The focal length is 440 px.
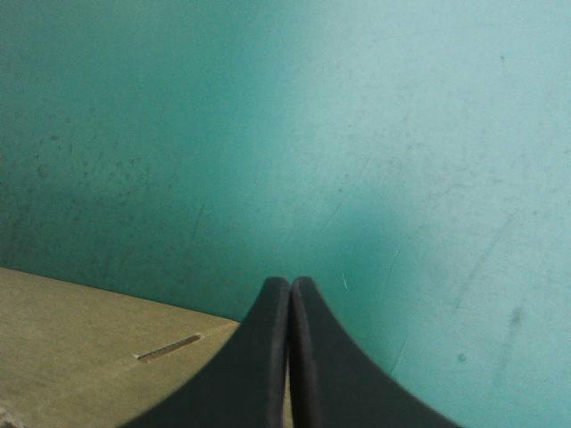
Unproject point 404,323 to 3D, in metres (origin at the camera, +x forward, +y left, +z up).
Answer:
(0.255, -0.069, -0.075)

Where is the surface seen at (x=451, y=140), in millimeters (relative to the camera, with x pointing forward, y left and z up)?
(252, -95, 30)

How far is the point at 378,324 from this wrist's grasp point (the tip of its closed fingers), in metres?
0.152

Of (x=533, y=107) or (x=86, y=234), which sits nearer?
(x=533, y=107)

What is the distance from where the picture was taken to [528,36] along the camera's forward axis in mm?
246

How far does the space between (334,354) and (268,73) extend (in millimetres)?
219

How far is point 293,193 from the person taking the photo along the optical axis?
269 millimetres

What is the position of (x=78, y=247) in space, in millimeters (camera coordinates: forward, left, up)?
(297, 138, -36)

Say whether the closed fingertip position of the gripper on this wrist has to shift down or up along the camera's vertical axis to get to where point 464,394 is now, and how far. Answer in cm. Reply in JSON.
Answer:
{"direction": "down", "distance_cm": 8.0}

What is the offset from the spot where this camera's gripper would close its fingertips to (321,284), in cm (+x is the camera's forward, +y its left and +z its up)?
(14.2, -2.1, -2.3)

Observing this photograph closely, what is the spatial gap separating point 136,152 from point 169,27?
84mm

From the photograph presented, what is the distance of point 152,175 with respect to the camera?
0.942ft

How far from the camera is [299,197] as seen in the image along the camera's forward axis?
10.56 inches

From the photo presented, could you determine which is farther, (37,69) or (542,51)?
(37,69)

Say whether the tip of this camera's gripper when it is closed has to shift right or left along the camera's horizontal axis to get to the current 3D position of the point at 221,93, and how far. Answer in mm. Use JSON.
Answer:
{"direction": "left", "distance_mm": 41}

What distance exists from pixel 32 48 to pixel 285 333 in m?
0.303

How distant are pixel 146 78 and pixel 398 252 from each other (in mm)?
193

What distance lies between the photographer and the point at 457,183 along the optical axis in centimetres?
25.1

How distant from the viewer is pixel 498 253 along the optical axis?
0.808ft

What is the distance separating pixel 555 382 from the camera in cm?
23.9

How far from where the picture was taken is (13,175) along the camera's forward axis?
0.307 meters

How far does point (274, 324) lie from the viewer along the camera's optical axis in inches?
3.62

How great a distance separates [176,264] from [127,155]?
0.079 meters

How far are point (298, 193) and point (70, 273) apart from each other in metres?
0.163

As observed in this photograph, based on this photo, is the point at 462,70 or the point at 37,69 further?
the point at 37,69
